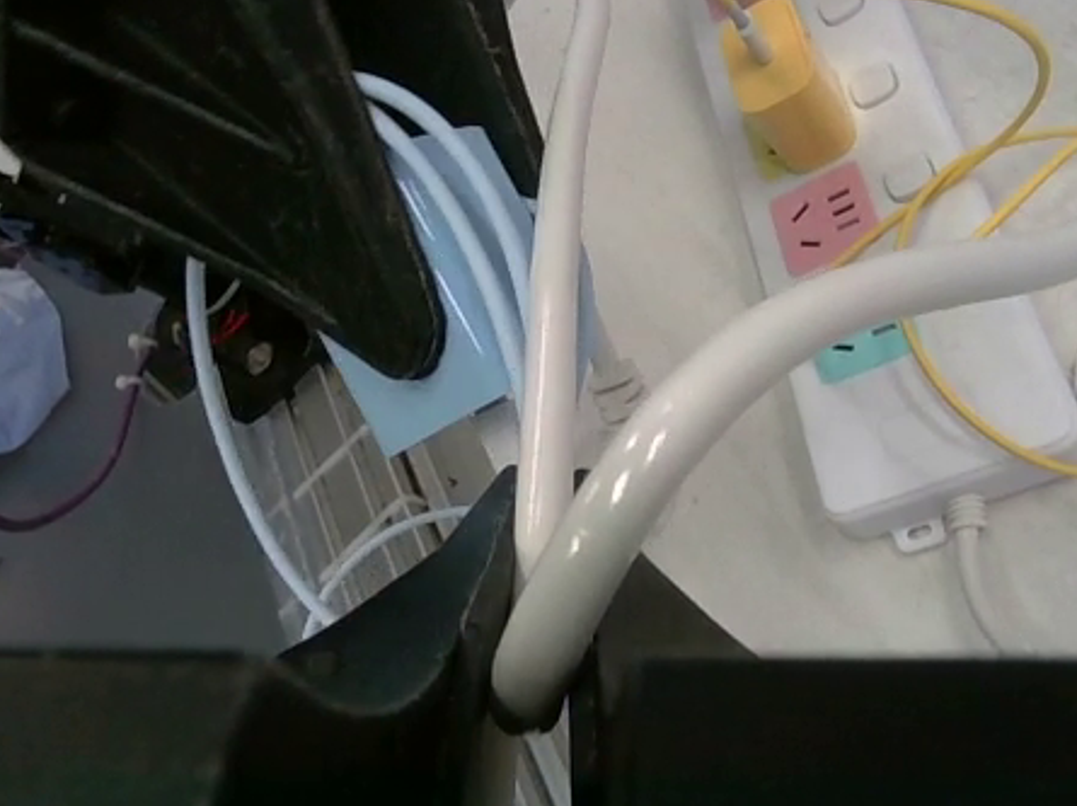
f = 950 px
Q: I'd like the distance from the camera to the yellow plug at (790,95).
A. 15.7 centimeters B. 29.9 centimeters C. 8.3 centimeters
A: B
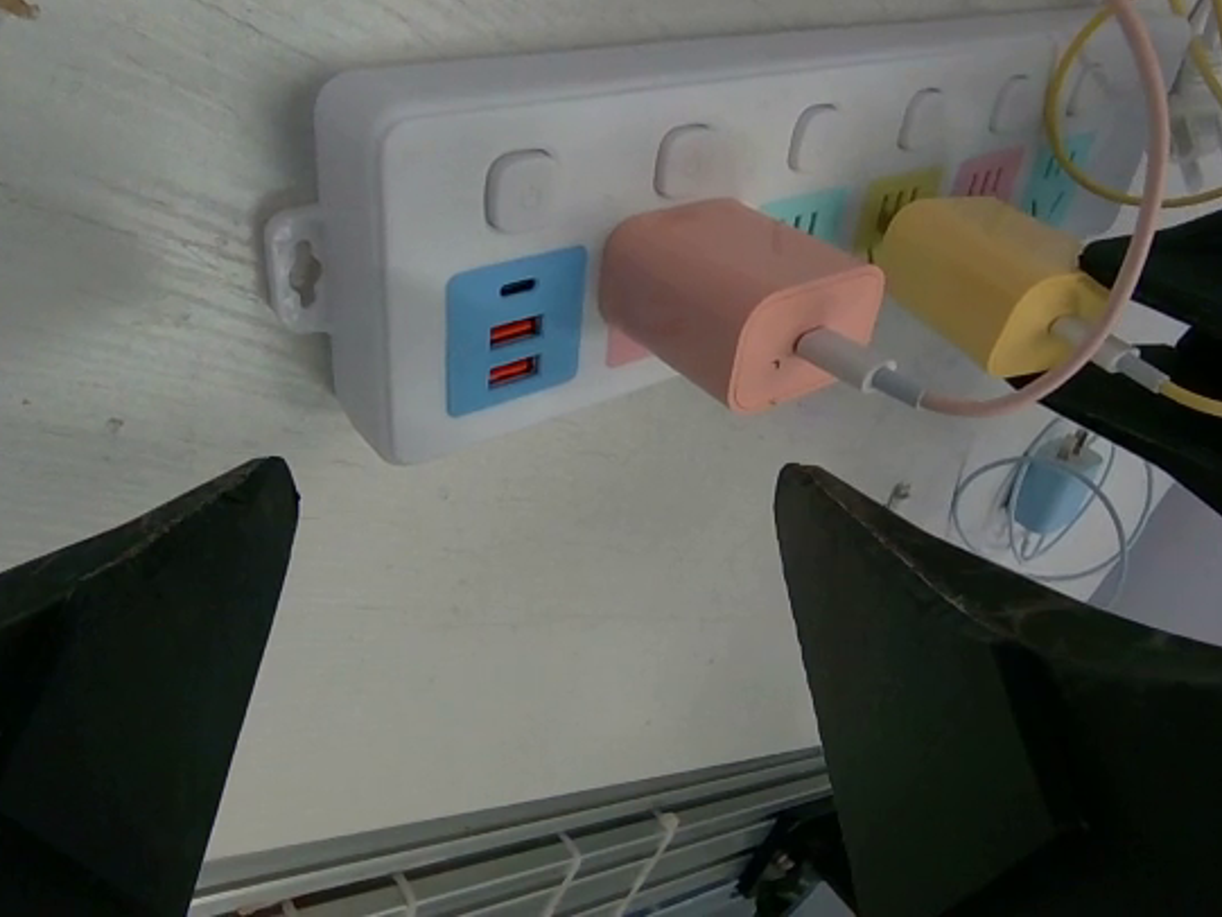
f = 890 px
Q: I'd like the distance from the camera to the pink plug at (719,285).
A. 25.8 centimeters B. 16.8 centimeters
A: B
